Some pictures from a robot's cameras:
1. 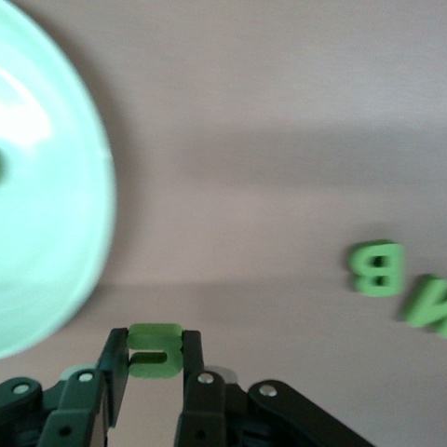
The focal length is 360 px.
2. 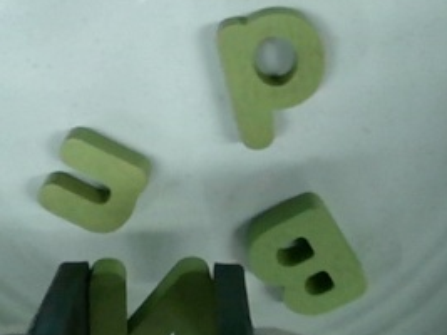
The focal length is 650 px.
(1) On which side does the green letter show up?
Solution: right
